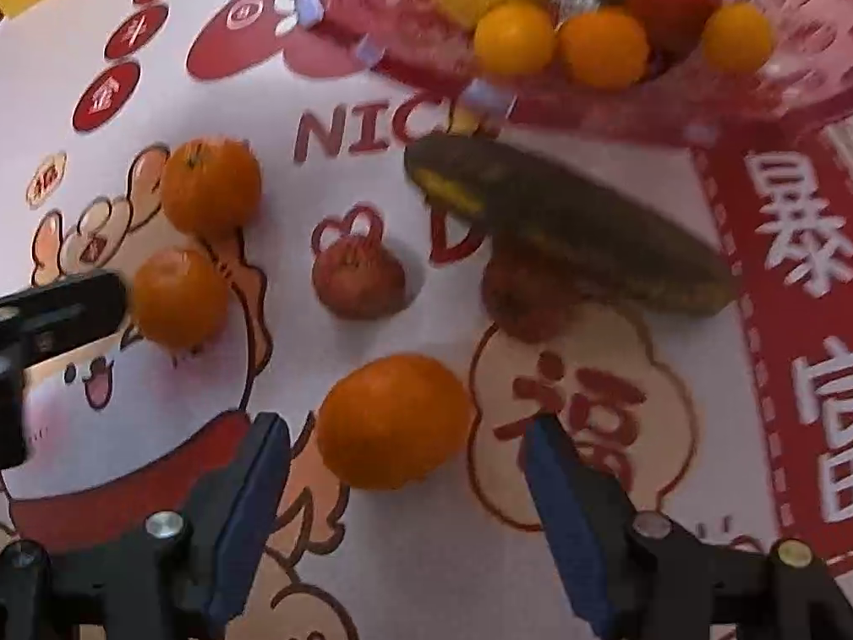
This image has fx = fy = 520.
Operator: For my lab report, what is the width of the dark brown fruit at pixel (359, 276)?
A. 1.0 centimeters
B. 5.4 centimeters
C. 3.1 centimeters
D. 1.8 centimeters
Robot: C.
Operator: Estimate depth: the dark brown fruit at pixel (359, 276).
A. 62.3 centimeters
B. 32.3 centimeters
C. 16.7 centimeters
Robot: C.
